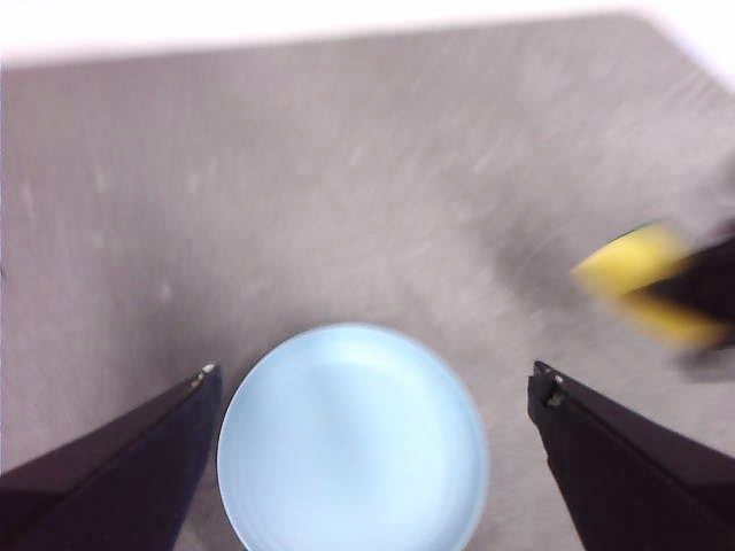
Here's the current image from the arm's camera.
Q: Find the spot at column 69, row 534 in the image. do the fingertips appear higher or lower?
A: In the image, the fingertips appear higher than the spot at column 69, row 534.
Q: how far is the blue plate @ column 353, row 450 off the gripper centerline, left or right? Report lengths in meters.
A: About 0.018 meters left.
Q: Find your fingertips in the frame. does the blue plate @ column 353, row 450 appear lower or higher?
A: In the frame, the blue plate @ column 353, row 450 appears lower than the fingertips.
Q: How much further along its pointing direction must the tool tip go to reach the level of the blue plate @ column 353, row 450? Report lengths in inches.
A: Around 8.9 inches to go.
